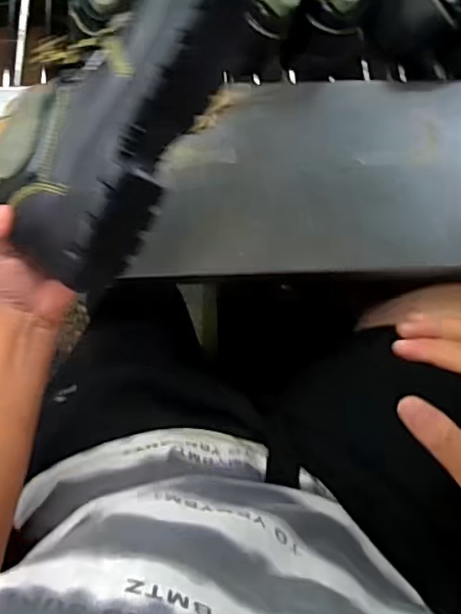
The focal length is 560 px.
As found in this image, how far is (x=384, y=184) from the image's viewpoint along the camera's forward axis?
69.1cm

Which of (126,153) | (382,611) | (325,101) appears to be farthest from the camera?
(325,101)

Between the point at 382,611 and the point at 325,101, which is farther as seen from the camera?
the point at 325,101

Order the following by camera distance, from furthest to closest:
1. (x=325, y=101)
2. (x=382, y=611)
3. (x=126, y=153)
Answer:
1. (x=325, y=101)
2. (x=382, y=611)
3. (x=126, y=153)

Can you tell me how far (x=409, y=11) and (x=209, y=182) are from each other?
352 mm

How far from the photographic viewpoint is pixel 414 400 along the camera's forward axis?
1.160ft

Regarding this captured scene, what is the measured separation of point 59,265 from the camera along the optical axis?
0.387 metres

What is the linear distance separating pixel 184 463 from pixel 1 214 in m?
0.280

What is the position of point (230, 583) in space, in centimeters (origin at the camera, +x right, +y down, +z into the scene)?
(-0.4, 13.8, 34.0)

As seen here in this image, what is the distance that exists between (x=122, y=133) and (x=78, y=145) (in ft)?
0.121

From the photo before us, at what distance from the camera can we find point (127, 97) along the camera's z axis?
355mm

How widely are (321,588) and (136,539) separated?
119 mm

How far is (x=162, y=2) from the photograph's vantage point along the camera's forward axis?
346 mm

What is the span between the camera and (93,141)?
36.8cm

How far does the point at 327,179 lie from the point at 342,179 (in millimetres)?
18

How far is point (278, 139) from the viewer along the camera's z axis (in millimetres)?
658

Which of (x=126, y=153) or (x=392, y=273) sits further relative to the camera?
(x=392, y=273)

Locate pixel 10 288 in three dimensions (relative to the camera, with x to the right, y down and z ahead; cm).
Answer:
(-17.9, -1.9, 44.1)

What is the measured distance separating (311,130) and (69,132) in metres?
0.368

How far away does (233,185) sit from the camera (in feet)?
2.168

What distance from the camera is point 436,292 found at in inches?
26.88

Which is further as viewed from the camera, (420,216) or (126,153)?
(420,216)

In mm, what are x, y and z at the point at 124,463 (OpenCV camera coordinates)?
(-100, 132, 542)
